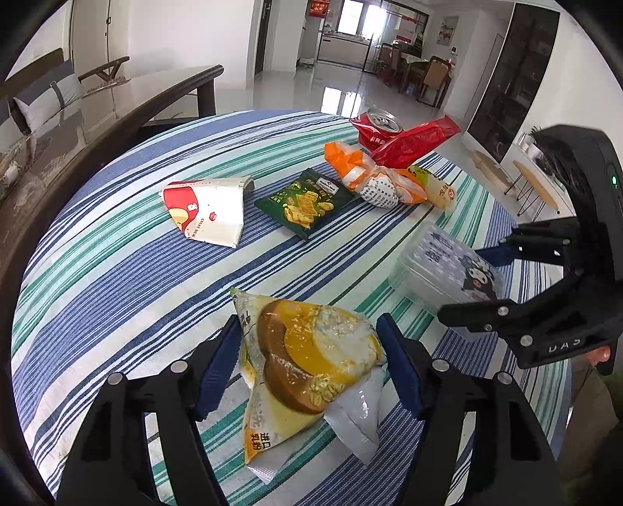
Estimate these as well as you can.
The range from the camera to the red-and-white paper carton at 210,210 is 0.18m.
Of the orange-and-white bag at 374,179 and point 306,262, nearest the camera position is point 306,262.
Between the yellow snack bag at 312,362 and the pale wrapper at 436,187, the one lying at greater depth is the pale wrapper.
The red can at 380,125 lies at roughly 0.27m from the camera.
